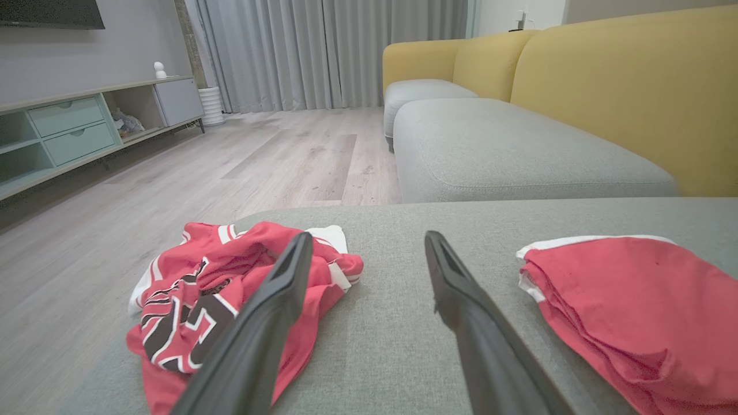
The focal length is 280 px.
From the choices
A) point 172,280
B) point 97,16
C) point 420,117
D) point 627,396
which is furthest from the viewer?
point 97,16

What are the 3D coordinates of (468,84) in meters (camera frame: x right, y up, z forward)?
(0.751, 1.024, 2.105)

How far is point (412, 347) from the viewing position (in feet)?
0.71

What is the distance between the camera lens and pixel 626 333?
0.17 meters

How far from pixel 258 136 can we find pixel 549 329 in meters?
2.59

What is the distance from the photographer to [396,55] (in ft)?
8.79

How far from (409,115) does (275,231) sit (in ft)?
3.66

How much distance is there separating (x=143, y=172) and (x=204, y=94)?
1372 millimetres

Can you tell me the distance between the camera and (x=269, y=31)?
10.395 feet

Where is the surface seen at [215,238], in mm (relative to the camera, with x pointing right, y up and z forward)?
(-185, -22, 337)

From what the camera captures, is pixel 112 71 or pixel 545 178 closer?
pixel 545 178

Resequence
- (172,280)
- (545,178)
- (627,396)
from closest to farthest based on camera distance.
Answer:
(627,396)
(172,280)
(545,178)

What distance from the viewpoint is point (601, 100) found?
0.85 meters

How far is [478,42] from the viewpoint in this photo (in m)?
1.91

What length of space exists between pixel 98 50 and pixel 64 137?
3.301 ft

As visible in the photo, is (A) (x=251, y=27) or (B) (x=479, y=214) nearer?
(B) (x=479, y=214)

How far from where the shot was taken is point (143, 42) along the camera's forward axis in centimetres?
231.3

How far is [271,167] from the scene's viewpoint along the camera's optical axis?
1726 millimetres

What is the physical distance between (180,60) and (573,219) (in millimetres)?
3631

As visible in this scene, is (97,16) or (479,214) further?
(97,16)

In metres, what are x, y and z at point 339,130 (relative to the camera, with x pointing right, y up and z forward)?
(-0.262, 0.789, 2.481)

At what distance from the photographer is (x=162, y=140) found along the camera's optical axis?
247.7cm

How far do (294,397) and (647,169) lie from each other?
2.699ft
